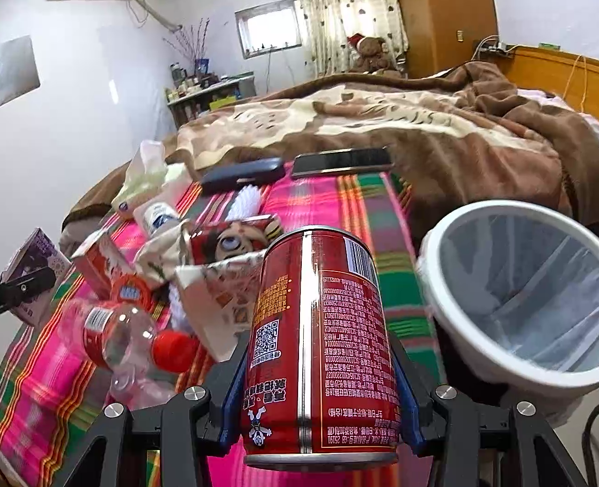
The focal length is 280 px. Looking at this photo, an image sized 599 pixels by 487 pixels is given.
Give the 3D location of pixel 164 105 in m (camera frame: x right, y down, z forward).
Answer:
(-1.187, -1.222, 2.079)

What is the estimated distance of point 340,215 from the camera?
0.32 metres

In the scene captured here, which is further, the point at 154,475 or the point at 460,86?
the point at 460,86

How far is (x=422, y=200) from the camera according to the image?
1.832ft

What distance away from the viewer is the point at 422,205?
22.12 inches

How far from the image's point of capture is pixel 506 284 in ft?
1.03

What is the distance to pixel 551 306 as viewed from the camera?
0.818 feet

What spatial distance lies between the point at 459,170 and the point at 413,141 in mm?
124

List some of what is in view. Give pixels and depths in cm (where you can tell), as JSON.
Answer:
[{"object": "red can", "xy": [319, 331], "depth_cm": 7.7}, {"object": "crumpled clear bottle", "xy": [125, 336]}]

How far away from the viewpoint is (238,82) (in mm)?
2058

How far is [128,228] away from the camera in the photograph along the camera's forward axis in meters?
0.44

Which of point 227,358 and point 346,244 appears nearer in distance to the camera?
point 346,244

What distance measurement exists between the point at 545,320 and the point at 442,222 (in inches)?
8.05

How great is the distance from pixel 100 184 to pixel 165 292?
726mm

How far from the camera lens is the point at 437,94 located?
1.10m

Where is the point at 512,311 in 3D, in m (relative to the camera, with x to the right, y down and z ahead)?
(0.296, 0.089, 0.306)

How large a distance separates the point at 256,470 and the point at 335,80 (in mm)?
1663

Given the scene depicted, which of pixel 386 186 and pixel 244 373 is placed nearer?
pixel 244 373
